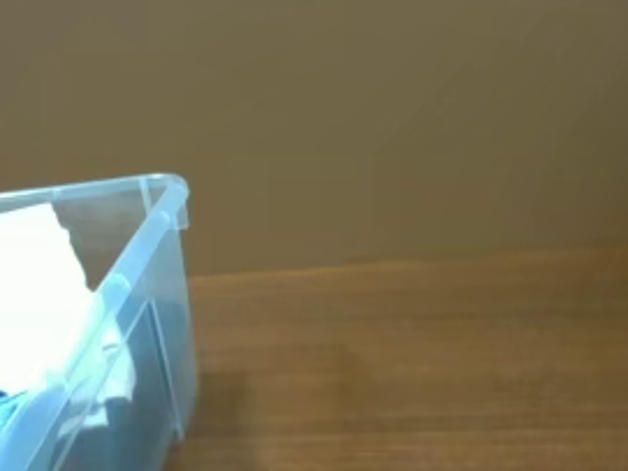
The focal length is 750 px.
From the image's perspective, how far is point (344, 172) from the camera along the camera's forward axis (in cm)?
60.5

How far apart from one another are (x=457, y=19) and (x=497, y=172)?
122 millimetres

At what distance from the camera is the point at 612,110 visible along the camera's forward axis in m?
0.56

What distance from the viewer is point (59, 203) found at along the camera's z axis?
48.5cm

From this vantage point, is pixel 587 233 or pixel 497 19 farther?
pixel 587 233

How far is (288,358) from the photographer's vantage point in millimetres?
507

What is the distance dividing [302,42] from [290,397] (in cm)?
26.4

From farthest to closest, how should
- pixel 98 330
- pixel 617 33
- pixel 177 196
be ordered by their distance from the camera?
pixel 617 33
pixel 177 196
pixel 98 330

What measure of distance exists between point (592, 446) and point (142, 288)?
0.796 feet

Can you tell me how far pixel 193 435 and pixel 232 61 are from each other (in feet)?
0.93

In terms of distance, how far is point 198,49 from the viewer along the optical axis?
57.7 centimetres

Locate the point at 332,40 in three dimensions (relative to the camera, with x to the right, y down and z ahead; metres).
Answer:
(0.014, -0.143, 0.564)

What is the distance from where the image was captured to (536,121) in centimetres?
57.4

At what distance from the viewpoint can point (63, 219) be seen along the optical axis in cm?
48.7

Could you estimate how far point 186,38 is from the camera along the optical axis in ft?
1.88

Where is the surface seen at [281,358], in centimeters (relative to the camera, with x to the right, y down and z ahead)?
(-2.1, 8.4, 50.9)

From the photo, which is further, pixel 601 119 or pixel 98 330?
pixel 601 119

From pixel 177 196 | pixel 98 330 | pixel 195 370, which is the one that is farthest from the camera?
pixel 195 370

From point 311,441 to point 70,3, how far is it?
37.2 cm

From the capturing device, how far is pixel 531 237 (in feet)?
2.01

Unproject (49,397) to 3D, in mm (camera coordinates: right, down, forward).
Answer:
(-90, 56, 258)

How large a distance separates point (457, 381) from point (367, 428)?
0.07m
